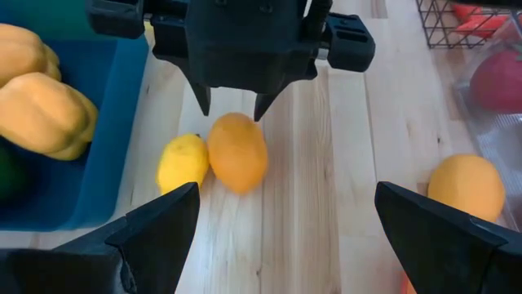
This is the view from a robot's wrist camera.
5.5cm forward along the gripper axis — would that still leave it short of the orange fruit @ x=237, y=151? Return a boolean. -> true
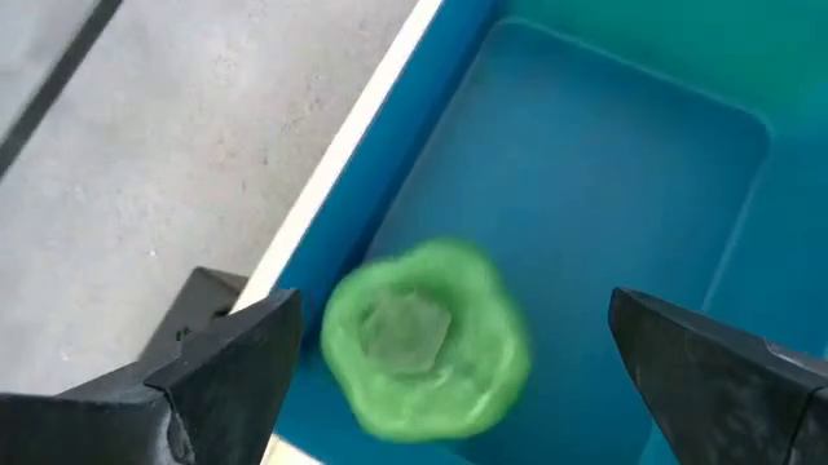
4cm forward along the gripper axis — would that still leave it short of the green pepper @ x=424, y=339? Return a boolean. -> false
